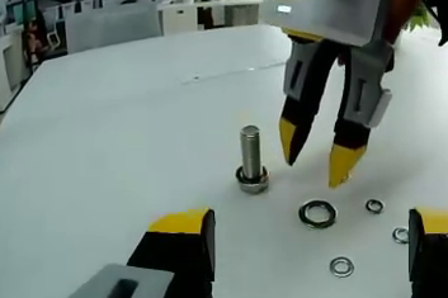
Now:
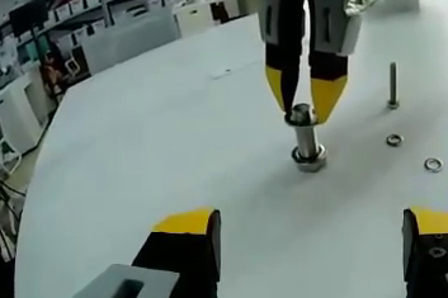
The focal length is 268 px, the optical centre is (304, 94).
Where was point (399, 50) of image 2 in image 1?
hidden
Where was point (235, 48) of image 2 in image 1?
[213, 57]
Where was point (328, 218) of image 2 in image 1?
[267, 240]
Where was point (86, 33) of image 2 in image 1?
[74, 9]
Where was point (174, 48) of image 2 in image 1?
[155, 45]
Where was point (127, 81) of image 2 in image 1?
[102, 68]
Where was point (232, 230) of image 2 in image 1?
hidden
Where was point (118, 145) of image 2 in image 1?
[81, 130]
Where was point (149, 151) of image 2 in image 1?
[108, 143]
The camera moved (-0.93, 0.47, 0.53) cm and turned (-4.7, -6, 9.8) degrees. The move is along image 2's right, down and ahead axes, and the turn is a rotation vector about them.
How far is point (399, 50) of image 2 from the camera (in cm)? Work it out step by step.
Match in image 1: hidden, so can't triangulate
Depth by eye ≈ 52.8 cm
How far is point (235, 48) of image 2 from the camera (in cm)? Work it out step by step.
Match in image 1: (213, 57)
Lens distortion: small
With the camera's turn undone = (213, 57) rotated by (4.7, 6, -9.8) degrees = (236, 49)
Parallax in x = 236 - 235 = 1 px, too small to triangulate
Depth by eye ≈ 71.5 cm
